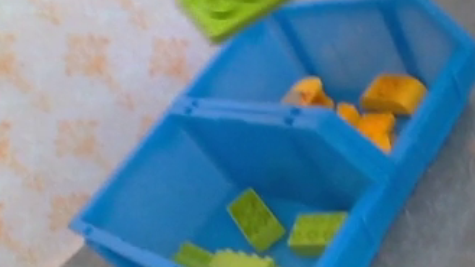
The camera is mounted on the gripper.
Find the true width of the lime green brick seen at (x=249, y=209).
[1] 32 millimeters
[2] 59 millimeters
=> [1] 32 millimeters
Calculate the distance from the lime green brick seen at (x=249, y=209) to the blue bin seen at (x=225, y=140).
[1] 124 millimeters
[2] 21 millimeters
[3] 37 millimeters
[4] 68 millimeters
=> [4] 68 millimeters
